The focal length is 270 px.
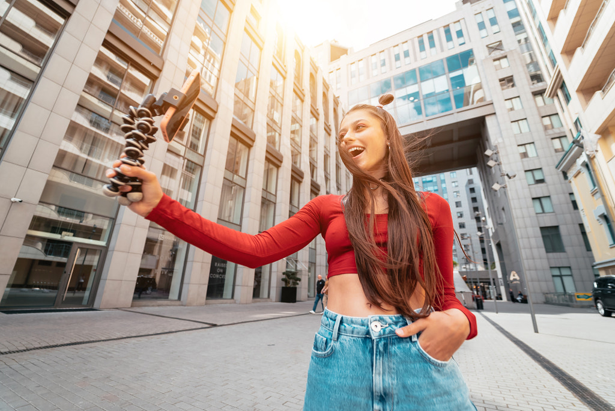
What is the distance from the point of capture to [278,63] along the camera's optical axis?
23.7 m

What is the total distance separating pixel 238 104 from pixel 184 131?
500 centimetres

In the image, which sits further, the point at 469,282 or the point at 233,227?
the point at 469,282

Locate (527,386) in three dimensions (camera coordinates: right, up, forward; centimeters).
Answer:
(359, -296, 446)

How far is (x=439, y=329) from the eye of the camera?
1080mm

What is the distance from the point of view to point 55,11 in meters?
10.3

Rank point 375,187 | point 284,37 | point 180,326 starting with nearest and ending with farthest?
point 375,187 → point 180,326 → point 284,37

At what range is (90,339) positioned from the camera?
6.02 m

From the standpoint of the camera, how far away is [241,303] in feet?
54.2

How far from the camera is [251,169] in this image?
19.4 meters

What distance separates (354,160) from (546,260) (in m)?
36.0

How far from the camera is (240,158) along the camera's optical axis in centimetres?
1917

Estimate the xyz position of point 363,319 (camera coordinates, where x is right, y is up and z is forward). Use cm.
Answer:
(23, -47, 112)

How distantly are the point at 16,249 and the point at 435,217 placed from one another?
12.4 metres

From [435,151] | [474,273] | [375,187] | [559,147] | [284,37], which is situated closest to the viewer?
[375,187]

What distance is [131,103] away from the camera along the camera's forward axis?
13.2 metres

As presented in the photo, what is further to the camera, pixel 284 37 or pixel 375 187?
pixel 284 37

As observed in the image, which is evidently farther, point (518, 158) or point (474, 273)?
point (474, 273)

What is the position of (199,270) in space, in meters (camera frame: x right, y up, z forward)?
(-5.66, -3.39, 14.29)

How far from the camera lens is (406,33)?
45.3m

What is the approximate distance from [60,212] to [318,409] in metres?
13.0

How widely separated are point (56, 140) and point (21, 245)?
146 inches

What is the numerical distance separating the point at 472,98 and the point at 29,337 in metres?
45.8
